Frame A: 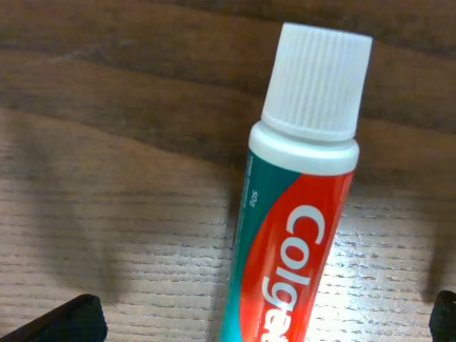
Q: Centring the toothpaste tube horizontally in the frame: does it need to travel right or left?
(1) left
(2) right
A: 1
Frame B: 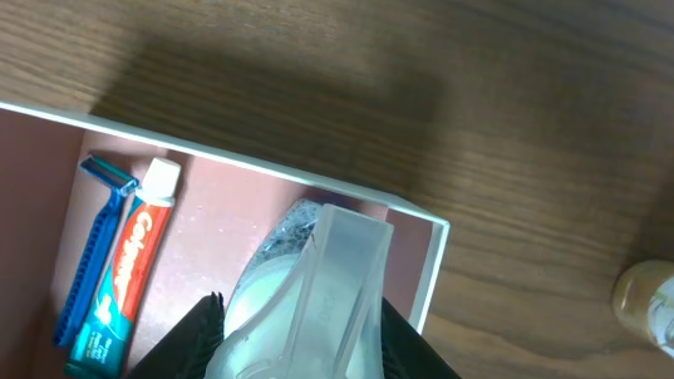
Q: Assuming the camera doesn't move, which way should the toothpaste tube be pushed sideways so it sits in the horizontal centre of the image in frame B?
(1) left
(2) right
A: 2
